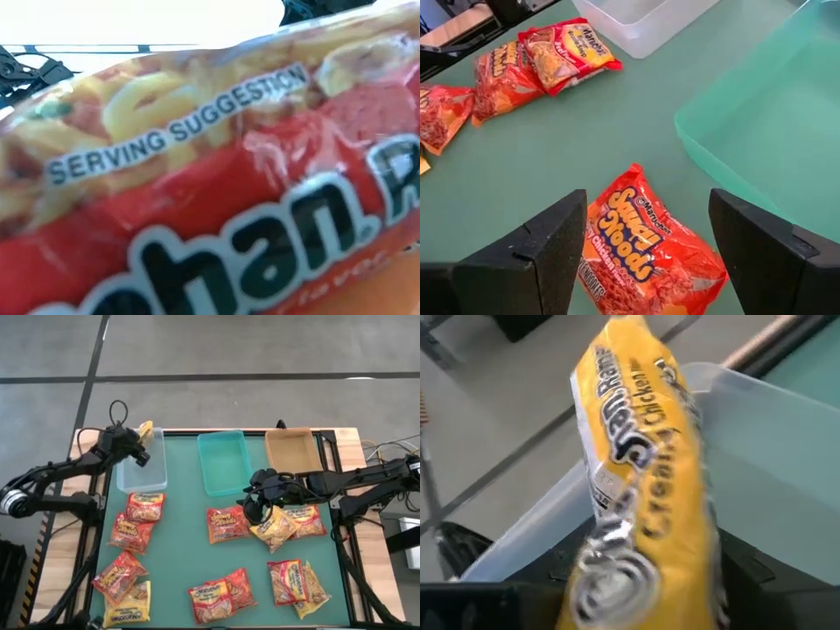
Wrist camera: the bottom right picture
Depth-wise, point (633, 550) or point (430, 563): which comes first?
point (633, 550)
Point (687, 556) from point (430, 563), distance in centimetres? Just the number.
174.9
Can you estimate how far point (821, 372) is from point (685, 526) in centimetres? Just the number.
21.6
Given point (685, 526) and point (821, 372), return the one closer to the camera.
point (685, 526)
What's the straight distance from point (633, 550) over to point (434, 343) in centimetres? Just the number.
309.4
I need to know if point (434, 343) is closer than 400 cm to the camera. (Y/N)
Y.
